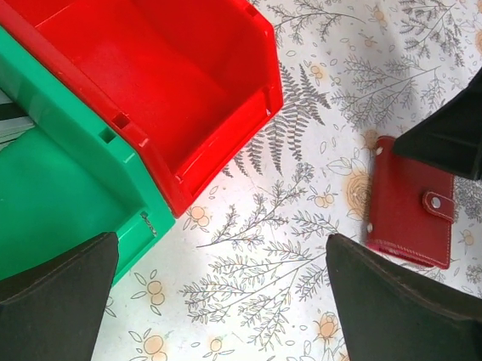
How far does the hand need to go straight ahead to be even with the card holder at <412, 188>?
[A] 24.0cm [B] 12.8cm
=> B
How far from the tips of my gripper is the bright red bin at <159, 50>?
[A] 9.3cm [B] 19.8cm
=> B
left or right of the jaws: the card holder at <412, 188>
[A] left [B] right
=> B
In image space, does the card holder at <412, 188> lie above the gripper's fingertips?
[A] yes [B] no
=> A
